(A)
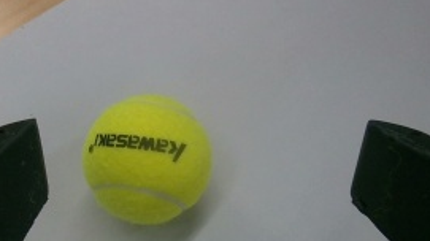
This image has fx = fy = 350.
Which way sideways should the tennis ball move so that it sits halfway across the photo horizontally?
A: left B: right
B
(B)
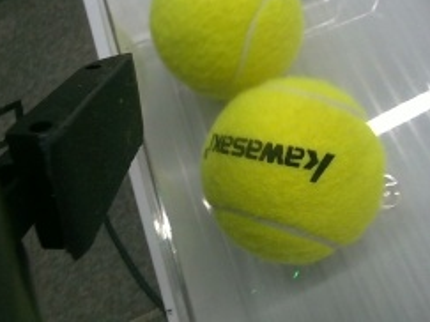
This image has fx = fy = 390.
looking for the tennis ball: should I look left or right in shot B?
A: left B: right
B
